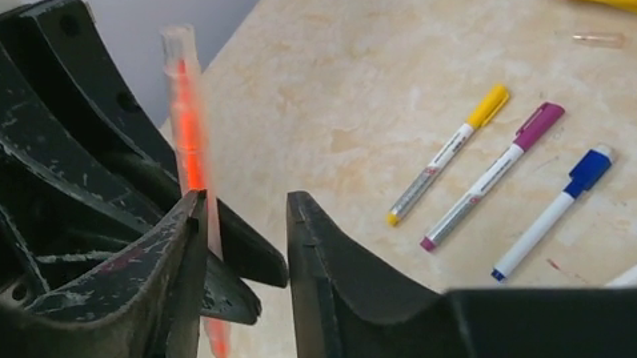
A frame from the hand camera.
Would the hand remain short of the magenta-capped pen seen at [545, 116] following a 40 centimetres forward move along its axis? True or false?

False

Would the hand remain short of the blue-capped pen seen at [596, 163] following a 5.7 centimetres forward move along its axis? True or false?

True

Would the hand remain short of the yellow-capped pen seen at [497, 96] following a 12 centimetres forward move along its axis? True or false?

True

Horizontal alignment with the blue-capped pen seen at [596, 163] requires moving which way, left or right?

right

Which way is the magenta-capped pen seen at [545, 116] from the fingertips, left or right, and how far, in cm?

20.6 to the right

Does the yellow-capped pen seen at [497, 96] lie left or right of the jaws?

right

